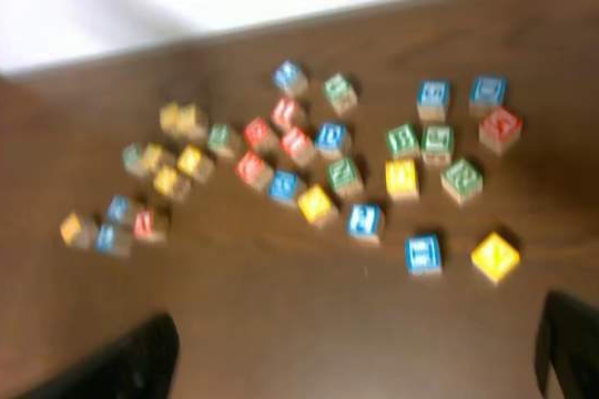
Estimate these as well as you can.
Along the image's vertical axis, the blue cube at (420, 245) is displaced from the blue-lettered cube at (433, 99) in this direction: down.
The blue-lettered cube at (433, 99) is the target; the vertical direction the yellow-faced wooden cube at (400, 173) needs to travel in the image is up.
